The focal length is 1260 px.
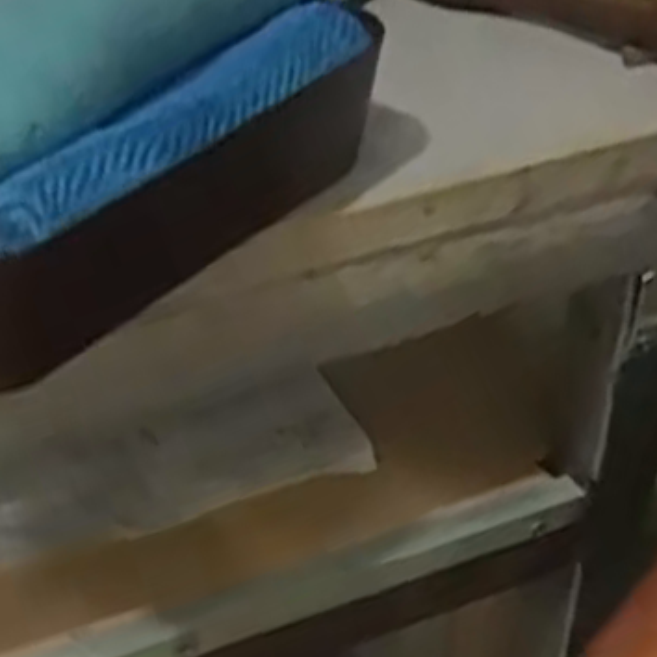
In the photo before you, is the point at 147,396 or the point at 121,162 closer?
the point at 121,162

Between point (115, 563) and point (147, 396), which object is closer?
point (147, 396)

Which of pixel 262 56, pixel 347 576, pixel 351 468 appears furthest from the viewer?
pixel 351 468

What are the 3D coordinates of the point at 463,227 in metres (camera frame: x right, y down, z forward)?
(0.042, -0.031, 0.403)

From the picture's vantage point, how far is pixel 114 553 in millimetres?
482

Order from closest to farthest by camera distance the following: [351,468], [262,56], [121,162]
1. [121,162]
2. [262,56]
3. [351,468]

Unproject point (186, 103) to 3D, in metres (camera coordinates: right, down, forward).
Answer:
(-0.038, -0.060, 0.343)

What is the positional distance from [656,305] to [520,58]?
112 mm

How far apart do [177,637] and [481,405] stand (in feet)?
0.59

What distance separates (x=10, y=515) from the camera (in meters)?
0.49

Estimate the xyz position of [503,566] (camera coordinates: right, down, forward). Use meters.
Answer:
(0.071, 0.097, 0.511)

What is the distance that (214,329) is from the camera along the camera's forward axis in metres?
0.37

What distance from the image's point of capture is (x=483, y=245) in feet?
1.34

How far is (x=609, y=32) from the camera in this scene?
46.6 cm

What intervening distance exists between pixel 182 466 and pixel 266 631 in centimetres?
8.3

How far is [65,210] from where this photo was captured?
0.29m

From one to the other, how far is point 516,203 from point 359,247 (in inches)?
2.24

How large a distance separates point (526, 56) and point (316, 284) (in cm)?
16.8

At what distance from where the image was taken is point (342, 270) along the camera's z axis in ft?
1.27

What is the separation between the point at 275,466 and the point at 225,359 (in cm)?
13.9

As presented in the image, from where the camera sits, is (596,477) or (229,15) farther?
(596,477)

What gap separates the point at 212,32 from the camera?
0.36m

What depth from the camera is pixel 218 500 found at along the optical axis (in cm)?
49.8
